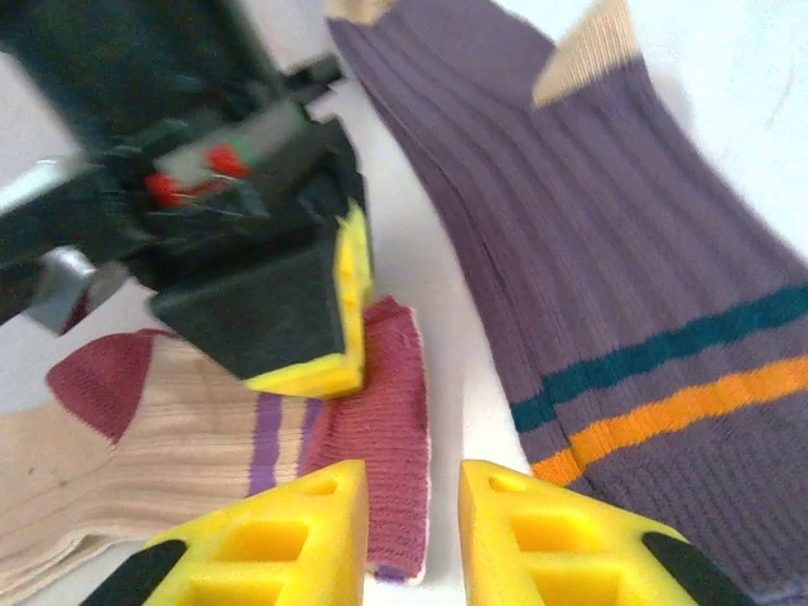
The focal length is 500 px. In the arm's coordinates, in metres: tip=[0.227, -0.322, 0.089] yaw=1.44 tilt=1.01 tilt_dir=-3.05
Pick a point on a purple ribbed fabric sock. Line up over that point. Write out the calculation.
Purple ribbed fabric sock: at (640, 306)
Going straight down, the gripper lands at: (483, 521)
Error right in the picture ≈ 0.056 m
Error up in the picture ≈ 0.059 m
Picture right, in the arm's axes = (cos(yaw), sin(yaw)) = (cos(1.44), sin(1.44)) = (0.130, 0.991)
Picture up, in the arm's axes = (-sin(yaw), cos(yaw)) = (-0.991, 0.130)
Move = error right × picture right + error up × picture up = 0.056 × (0.130, 0.991) + 0.059 × (-0.991, 0.130) = (-0.051, 0.063) m
Goal = tip + move = (0.227, -0.322) + (-0.051, 0.063) = (0.176, -0.259) m
Length of the move = √((-0.051)² + 0.063²) = 0.081 m
Lined up before the move (within 0.02 m)? 0.081 ≥ 0.02, so no
